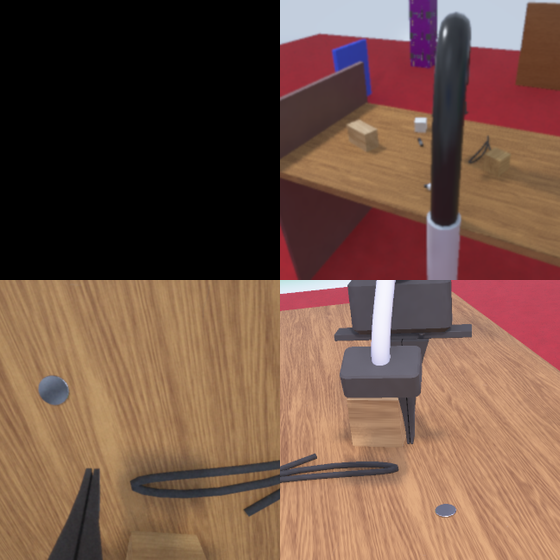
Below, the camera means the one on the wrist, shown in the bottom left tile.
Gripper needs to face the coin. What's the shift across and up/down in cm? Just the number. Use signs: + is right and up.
-3.2, 2.9
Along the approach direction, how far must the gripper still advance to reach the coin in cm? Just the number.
6.0
